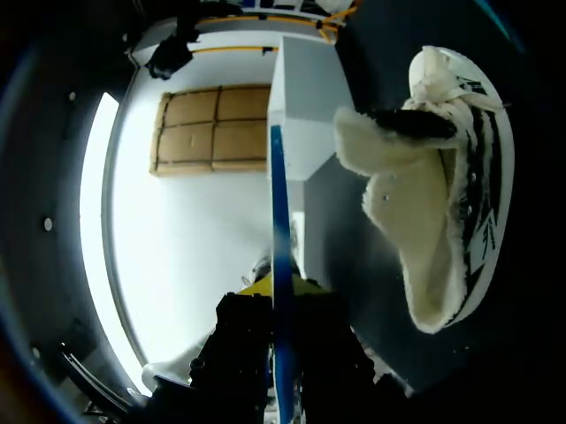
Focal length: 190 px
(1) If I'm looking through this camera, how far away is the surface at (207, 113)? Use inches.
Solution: Its depth is about 52.9 inches.
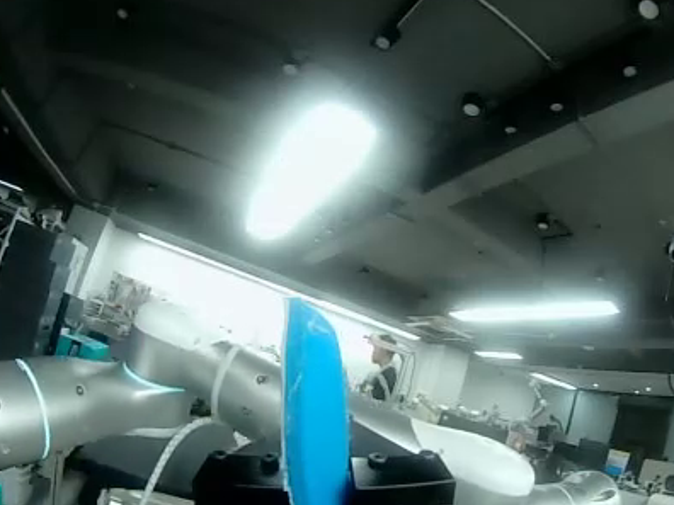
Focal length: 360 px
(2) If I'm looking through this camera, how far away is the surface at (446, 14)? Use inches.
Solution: Its depth is about 55.7 inches.
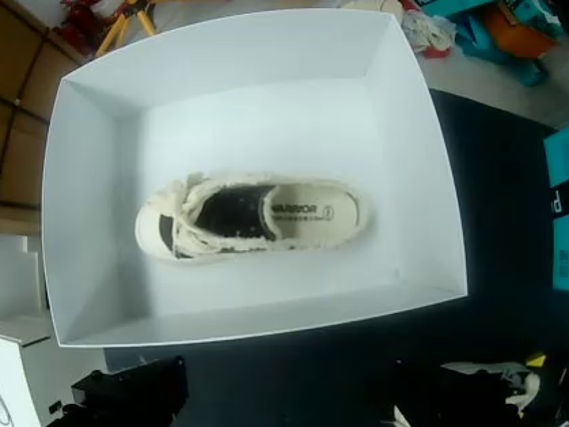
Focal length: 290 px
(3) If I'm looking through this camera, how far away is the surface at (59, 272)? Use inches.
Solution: Its depth is about 8.4 inches.
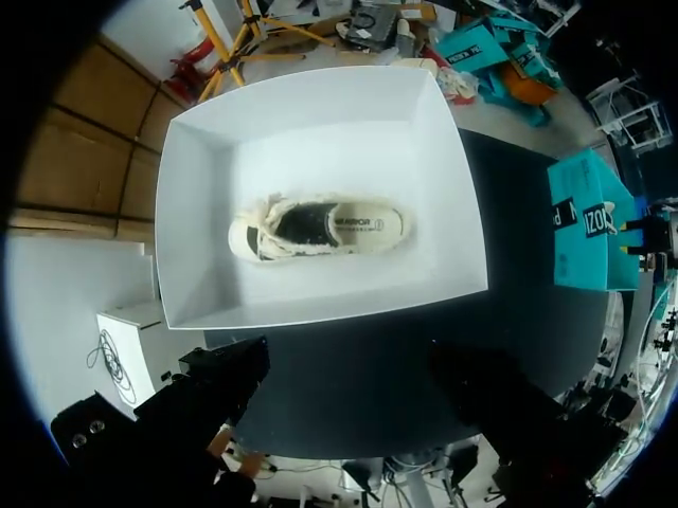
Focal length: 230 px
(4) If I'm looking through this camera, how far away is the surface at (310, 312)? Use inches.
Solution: Its depth is about 9.5 inches.
